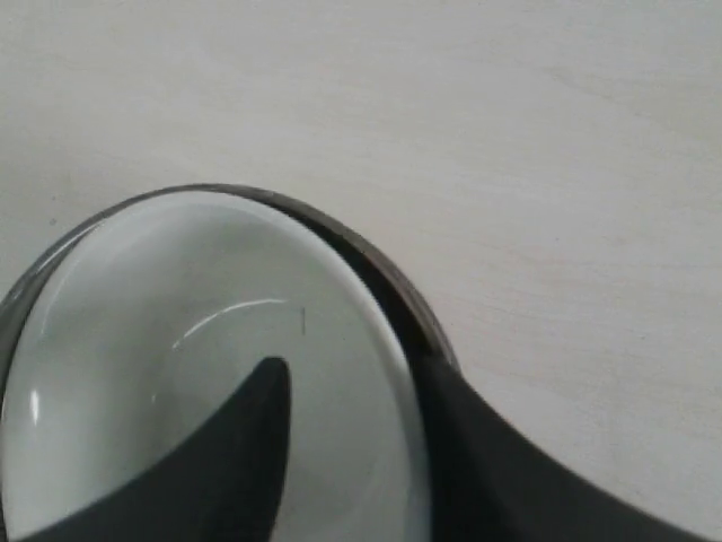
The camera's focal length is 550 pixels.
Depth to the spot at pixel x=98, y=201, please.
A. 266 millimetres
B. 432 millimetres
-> A
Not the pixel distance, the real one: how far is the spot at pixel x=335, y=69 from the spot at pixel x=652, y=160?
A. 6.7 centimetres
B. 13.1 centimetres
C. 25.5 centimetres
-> B
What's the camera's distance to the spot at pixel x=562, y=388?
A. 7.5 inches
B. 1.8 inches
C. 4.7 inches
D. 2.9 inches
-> A
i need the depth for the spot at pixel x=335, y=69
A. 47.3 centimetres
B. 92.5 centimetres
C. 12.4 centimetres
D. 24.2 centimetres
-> D
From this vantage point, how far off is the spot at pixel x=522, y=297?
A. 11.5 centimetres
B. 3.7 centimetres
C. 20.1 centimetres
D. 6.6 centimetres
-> C
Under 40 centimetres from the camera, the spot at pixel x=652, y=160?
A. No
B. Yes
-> B
